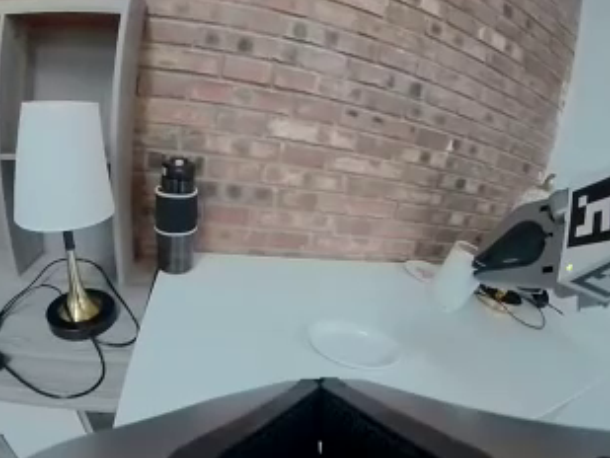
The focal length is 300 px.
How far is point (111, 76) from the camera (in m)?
0.524
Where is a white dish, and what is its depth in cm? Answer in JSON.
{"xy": [344, 342], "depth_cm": 54.2}
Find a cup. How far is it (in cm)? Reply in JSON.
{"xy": [453, 283], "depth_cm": 34.3}
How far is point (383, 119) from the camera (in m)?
0.752
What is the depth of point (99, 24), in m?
0.447
